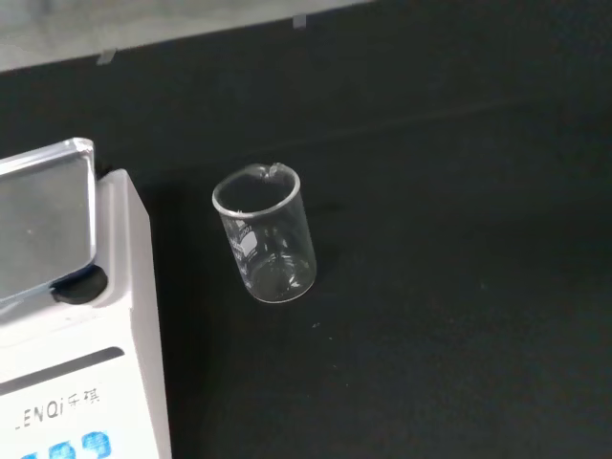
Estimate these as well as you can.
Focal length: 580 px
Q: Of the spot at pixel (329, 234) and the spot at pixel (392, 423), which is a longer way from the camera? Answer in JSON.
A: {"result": "spot at pixel (329, 234)"}
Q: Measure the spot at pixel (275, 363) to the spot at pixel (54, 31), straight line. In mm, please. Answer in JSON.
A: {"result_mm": 868}
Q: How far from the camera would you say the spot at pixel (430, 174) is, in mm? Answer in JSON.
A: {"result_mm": 453}
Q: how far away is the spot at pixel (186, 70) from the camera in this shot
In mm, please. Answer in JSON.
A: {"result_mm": 691}
